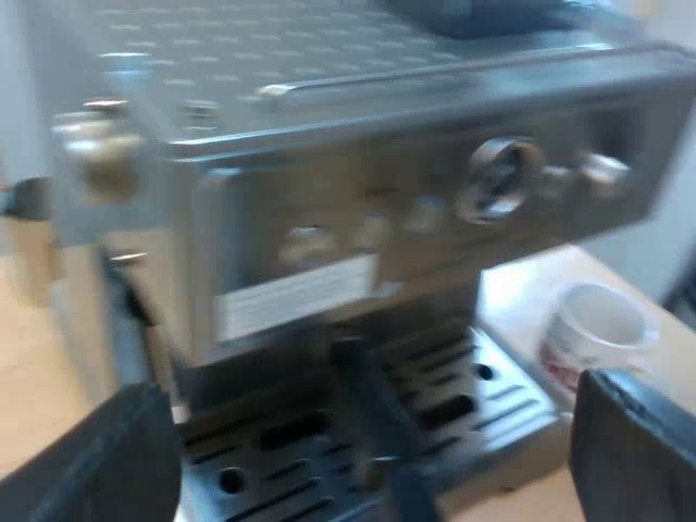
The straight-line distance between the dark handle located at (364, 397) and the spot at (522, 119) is 13.9 cm.
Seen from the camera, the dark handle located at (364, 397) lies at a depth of 29.5 cm.
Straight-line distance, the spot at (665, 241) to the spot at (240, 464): 123.7 cm.
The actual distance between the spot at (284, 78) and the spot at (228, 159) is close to 6.0 cm.
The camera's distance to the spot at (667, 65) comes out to 32.2 cm.
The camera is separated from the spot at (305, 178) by 23.1 cm.
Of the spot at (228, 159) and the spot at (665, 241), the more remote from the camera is the spot at (665, 241).
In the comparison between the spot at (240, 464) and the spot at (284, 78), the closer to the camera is the spot at (284, 78).
